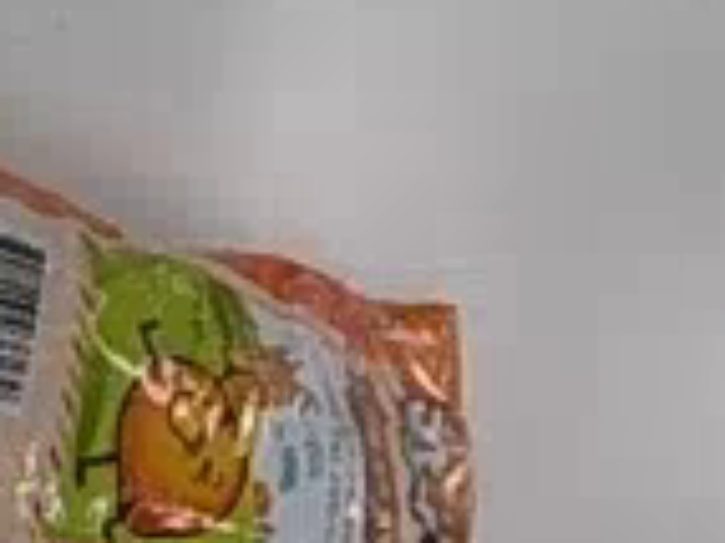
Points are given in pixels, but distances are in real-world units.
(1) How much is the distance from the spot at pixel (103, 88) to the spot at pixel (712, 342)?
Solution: 32.4 centimetres.
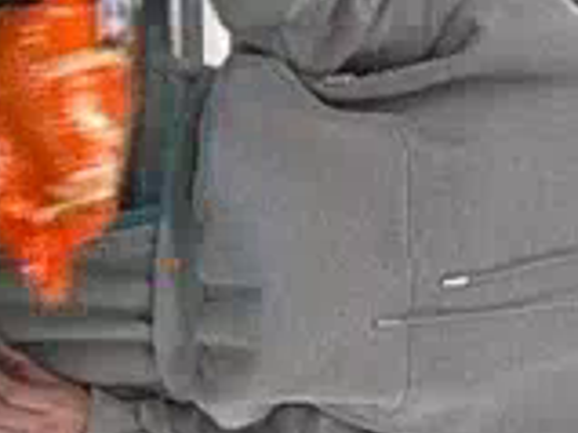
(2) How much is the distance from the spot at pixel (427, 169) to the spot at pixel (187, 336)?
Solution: 25.9 centimetres.
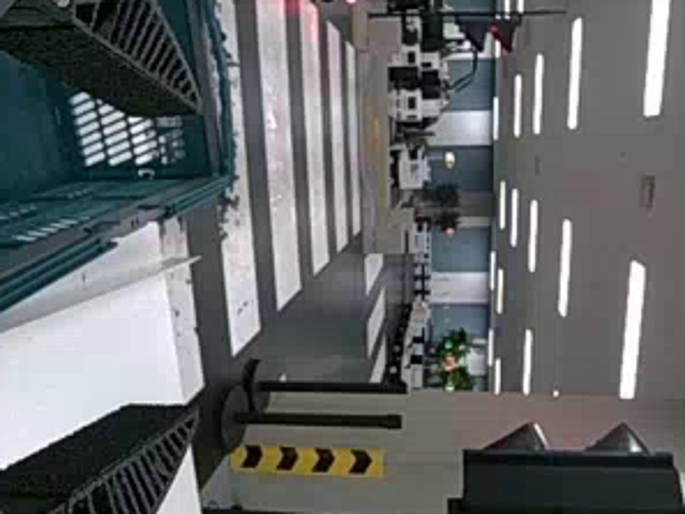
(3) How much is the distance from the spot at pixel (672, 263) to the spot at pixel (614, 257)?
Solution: 114.7 centimetres.
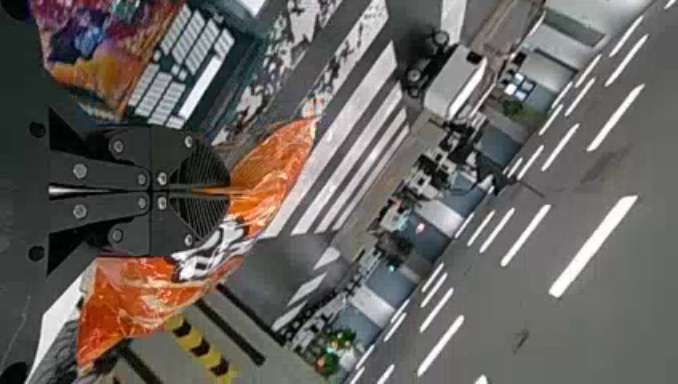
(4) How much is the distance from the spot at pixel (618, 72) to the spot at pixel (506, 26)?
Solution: 319.1 centimetres.
